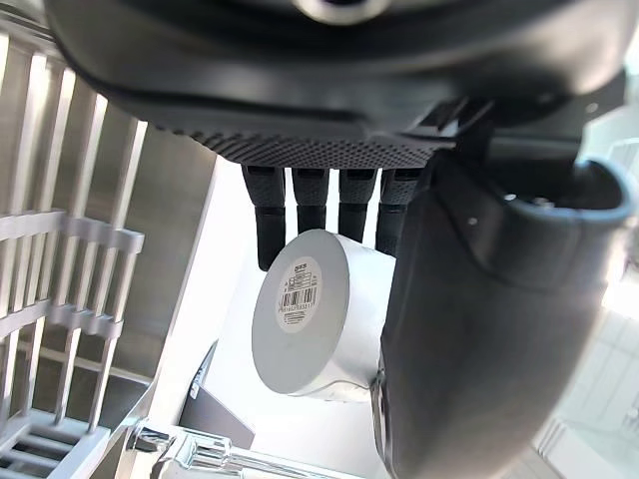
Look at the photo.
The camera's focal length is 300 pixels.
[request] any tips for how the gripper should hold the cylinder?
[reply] hold it gently but firmly around its curved side so it doesn't slip.
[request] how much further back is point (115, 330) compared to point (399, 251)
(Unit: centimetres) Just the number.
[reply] 21.4
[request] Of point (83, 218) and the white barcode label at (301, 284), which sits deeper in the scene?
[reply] point (83, 218)
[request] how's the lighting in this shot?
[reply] it's very bright, with the white areas on the right looking washed out.
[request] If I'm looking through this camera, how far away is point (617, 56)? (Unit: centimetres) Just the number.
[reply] 4.1
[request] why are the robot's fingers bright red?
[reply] they aren't red, the fingers are black.
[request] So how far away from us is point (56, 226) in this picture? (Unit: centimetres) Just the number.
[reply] 25.0
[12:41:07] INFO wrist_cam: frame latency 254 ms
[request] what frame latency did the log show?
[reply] 254 ms
